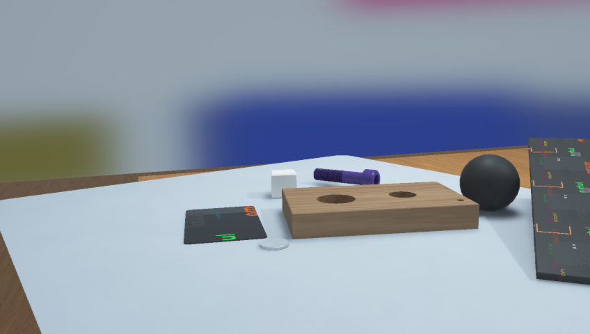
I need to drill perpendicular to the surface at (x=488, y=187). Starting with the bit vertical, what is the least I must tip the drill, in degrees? About 88°
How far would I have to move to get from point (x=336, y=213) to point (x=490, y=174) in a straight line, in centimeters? About 12.1 cm
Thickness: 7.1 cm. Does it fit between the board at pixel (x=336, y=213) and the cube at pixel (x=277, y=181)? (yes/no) No
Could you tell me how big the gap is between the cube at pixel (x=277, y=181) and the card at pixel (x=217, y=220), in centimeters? About 2.9 cm
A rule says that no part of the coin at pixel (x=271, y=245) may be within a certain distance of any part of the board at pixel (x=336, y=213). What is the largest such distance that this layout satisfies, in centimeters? About 0.7 cm
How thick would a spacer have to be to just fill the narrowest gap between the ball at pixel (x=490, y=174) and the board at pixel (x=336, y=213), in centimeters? About 0.7 cm
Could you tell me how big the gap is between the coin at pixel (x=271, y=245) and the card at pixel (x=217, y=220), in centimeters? About 0.7 cm
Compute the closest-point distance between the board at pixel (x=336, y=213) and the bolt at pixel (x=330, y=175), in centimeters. About 4.5 cm
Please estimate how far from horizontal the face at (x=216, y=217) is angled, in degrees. About 0°
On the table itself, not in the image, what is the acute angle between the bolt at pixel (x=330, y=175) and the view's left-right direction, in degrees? About 34°
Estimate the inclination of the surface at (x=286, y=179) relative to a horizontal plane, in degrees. About 90°
